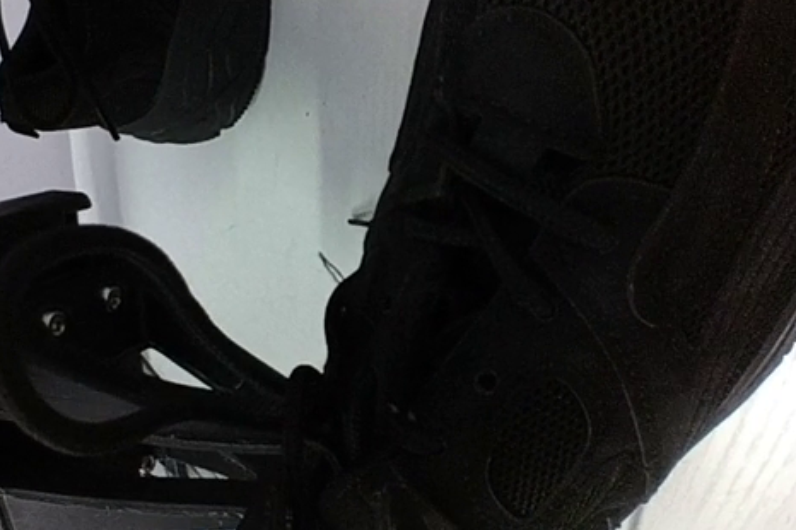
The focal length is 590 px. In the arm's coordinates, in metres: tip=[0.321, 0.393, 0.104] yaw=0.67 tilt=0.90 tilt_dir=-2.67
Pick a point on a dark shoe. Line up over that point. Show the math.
Dark shoe: at (620, 212)
Going straight down, the gripper lands at: (382, 481)
Offset right in the picture ≈ 0.023 m
Offset up in the picture ≈ 0.052 m
Picture right, in the arm's axes = (cos(yaw), sin(yaw)) = (cos(0.67), sin(0.67)) = (0.784, 0.621)
Picture up, in the arm's axes = (-sin(yaw), cos(yaw)) = (-0.621, 0.784)
Move = offset right × picture right + offset up × picture up = 0.023 × (0.784, 0.621) + 0.052 × (-0.621, 0.784) = (-0.014, 0.055) m
Goal = tip + move = (0.321, 0.393) + (-0.014, 0.055) = (0.307, 0.448) m
Length of the move = √((-0.014)² + 0.055²) = 0.057 m
Lined up already (within 0.02 m)? 0.057 ≥ 0.02, so no
